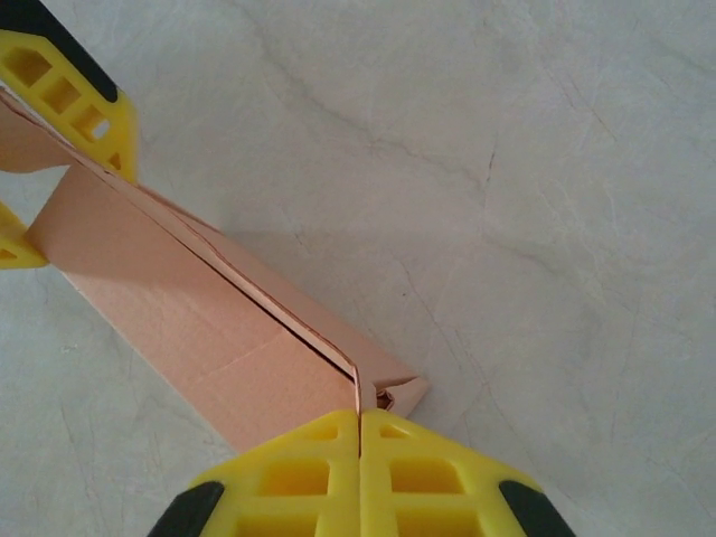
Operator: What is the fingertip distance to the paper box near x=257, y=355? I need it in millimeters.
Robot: The gap is 47 mm.
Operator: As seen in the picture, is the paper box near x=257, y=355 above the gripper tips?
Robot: Yes.
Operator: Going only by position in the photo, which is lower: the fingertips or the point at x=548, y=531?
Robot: The point at x=548, y=531 is lower in the photo.
